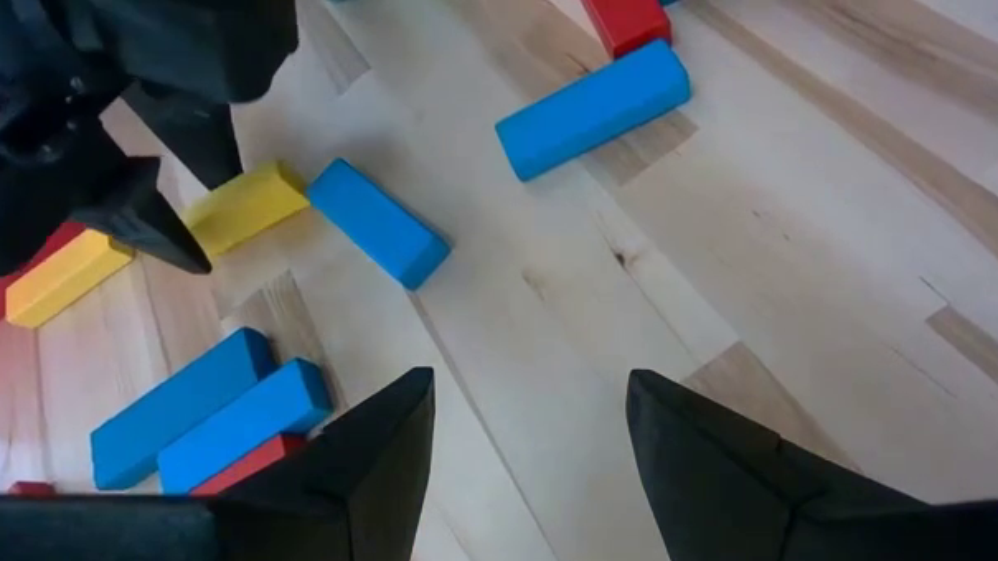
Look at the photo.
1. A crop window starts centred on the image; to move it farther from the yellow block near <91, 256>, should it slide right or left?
Right.
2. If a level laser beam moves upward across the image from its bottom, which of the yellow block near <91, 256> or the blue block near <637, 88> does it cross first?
The yellow block.
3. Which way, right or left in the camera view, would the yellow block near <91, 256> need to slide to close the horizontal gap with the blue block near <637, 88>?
Right.
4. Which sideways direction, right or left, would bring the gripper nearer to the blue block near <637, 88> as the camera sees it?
Right.
